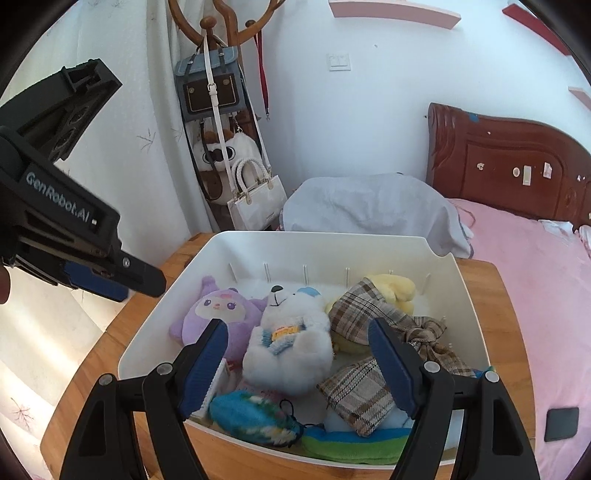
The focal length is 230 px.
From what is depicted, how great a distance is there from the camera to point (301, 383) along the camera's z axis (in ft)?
0.539

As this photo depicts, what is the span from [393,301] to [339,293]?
9.7 centimetres

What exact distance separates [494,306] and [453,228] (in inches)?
12.91

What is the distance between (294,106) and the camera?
2.547 ft

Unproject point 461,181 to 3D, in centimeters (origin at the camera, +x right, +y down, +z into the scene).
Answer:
(60.8, -29.2, 66.3)

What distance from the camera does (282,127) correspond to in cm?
84.1

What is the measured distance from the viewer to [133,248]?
15.70 inches

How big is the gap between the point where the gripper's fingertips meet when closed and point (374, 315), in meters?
0.100

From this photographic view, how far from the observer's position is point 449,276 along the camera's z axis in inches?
8.71

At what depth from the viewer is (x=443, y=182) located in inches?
27.28

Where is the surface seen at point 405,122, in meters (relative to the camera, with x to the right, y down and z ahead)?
(0.406, -0.524, 0.695)

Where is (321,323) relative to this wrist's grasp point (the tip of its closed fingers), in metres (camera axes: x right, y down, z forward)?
(0.018, 0.017, 0.058)

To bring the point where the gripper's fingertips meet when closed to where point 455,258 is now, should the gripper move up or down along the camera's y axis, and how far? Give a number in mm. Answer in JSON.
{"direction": "up", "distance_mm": 39}

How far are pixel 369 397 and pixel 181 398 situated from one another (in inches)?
4.41

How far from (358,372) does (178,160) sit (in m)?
0.622

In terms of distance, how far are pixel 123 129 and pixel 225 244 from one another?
0.346 meters

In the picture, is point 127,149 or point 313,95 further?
point 313,95

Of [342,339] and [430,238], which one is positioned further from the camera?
[430,238]

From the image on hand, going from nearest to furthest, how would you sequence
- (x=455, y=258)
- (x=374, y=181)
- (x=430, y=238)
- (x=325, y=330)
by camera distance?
(x=325, y=330), (x=455, y=258), (x=430, y=238), (x=374, y=181)

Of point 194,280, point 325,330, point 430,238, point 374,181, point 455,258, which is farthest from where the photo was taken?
point 374,181

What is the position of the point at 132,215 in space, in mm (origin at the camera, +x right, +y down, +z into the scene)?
(-349, -93, 384)

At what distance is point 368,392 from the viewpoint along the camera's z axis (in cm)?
12.6

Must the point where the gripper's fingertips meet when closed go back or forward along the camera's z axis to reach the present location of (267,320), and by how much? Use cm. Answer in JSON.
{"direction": "forward", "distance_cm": 8.4}

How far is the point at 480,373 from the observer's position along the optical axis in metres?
0.112

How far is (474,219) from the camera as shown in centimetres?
59.6

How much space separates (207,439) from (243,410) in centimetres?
11.3
